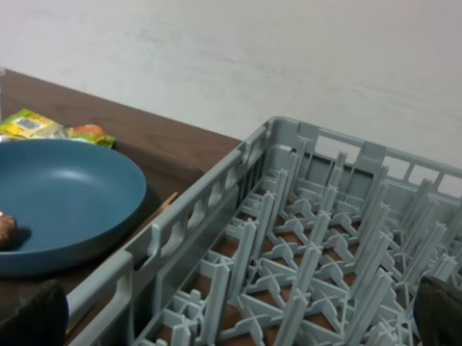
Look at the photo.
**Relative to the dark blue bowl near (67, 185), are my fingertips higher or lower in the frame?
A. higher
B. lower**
B. lower

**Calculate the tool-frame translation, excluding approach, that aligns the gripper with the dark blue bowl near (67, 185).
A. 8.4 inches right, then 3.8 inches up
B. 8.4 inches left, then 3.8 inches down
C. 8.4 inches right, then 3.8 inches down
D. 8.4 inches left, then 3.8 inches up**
B. 8.4 inches left, then 3.8 inches down

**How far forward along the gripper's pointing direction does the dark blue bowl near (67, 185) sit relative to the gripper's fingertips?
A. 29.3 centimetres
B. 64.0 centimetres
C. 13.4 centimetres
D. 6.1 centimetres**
A. 29.3 centimetres

